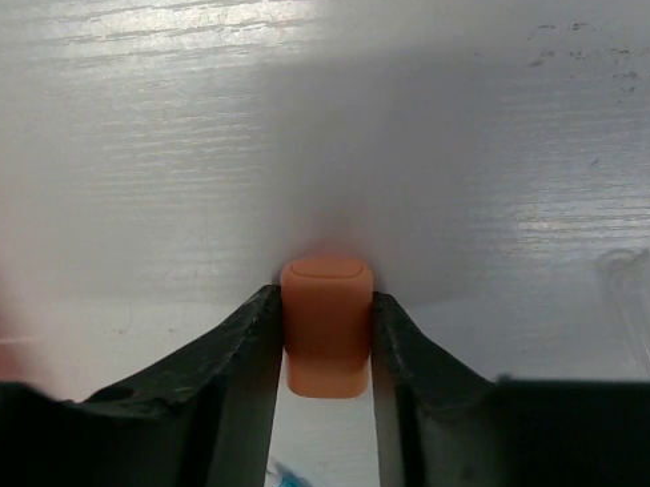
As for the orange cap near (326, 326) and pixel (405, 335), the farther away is the orange cap near (326, 326).
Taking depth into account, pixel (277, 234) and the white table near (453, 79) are 6.0 centimetres apart.
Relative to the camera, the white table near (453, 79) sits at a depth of 12.1 centimetres.
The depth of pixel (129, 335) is 16.3 centimetres.
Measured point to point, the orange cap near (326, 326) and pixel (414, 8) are 7.9 centimetres apart.
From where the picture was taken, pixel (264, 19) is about 11.8 centimetres away.
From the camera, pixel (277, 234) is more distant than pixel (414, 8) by 2.8 centimetres.
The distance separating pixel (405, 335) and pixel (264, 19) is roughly 7.6 centimetres.
